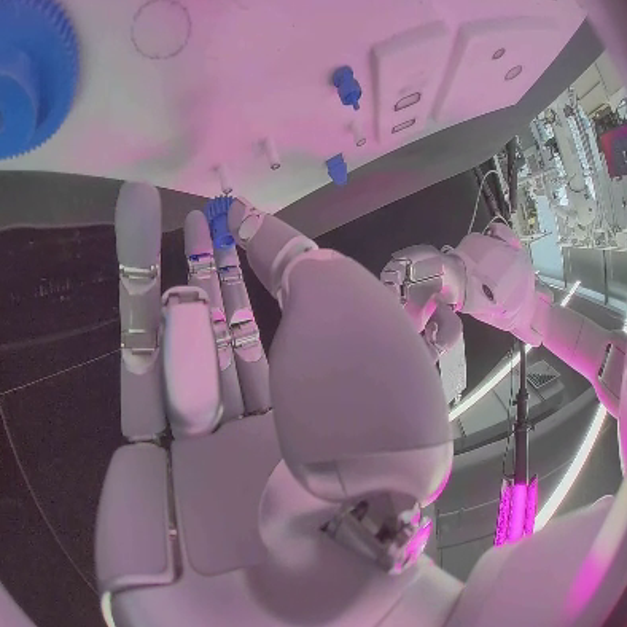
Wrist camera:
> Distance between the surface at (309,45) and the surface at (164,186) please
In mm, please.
Approx. 132 mm.
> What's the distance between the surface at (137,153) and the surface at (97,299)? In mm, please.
Approx. 595 mm.
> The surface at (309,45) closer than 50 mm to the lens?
No.
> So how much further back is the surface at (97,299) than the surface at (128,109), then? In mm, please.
Approx. 349 mm.
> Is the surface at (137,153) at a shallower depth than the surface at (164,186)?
Yes.
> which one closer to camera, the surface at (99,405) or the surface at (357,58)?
The surface at (357,58).
